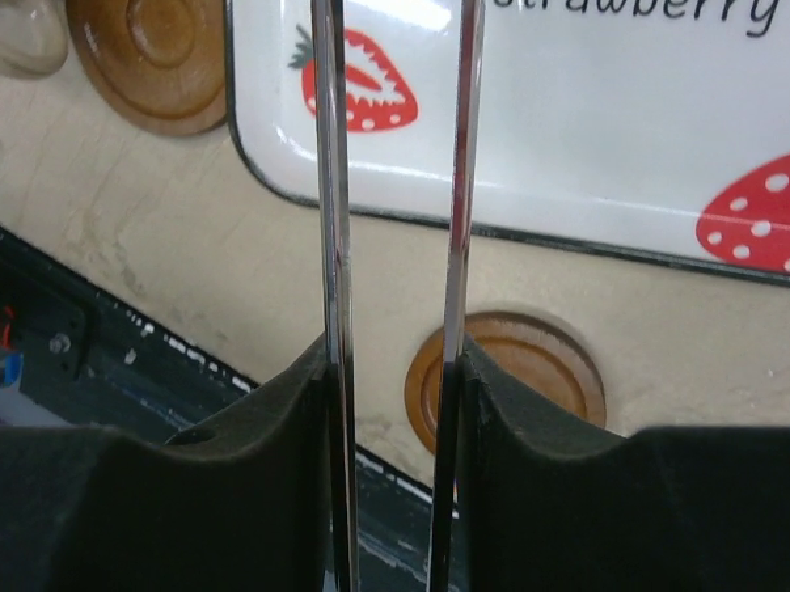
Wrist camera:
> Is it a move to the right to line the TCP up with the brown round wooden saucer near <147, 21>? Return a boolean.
False
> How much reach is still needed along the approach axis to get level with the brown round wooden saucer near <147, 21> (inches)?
7.4
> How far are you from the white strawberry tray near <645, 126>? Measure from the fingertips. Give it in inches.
6.0
